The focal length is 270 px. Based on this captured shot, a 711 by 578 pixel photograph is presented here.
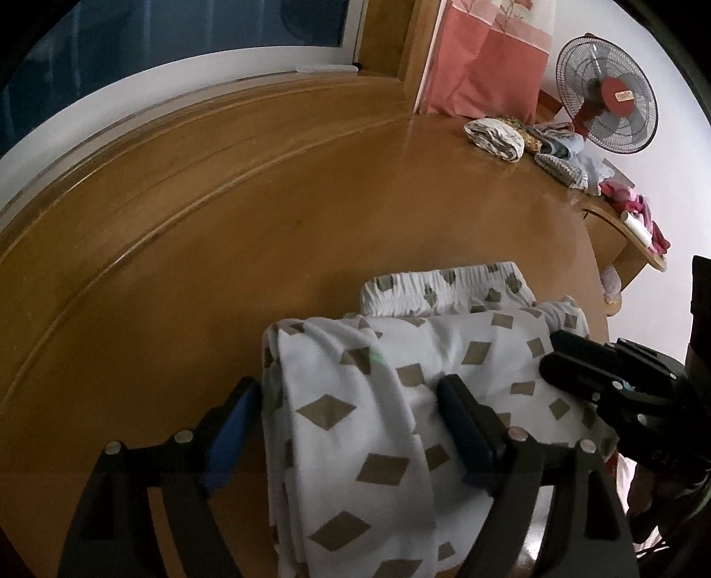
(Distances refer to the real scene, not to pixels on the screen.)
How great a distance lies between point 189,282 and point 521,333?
22.3 cm

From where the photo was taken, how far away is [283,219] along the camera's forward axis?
9.06 inches

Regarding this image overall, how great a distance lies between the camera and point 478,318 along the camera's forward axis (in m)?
0.14

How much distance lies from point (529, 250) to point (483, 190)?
12.5 centimetres

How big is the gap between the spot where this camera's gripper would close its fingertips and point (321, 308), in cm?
6.4

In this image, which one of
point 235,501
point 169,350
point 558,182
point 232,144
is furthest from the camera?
point 558,182

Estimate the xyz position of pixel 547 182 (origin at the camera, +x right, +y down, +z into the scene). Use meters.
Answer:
(0.457, -0.279, 0.482)

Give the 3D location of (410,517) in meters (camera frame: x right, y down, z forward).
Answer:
(0.019, 0.071, 0.068)

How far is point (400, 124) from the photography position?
47.1 centimetres

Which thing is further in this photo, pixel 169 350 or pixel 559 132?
pixel 559 132

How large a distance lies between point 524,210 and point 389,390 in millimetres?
388

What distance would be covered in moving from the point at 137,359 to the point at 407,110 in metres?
0.65

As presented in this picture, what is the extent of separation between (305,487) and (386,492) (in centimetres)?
2.7

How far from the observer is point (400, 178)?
0.32 metres

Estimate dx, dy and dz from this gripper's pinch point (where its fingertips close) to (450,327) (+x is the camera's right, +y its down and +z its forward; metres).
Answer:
(0.050, -0.021, 0.004)

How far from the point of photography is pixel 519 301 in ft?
0.59

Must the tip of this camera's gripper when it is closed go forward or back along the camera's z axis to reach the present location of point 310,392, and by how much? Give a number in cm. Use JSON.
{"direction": "back", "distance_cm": 3.4}

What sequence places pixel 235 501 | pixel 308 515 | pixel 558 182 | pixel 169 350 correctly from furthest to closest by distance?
1. pixel 558 182
2. pixel 169 350
3. pixel 235 501
4. pixel 308 515

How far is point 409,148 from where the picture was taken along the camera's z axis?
1.284ft

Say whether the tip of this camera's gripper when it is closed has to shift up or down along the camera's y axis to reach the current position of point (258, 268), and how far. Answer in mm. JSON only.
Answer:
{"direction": "up", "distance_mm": 59}

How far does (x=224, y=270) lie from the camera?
0.19 metres

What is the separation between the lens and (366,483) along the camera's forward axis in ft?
0.25

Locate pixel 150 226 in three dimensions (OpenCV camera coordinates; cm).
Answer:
(-18.1, -6.7, 18.7)

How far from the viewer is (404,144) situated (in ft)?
1.30

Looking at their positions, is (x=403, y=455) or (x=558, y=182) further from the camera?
(x=558, y=182)

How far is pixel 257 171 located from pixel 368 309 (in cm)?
22.1
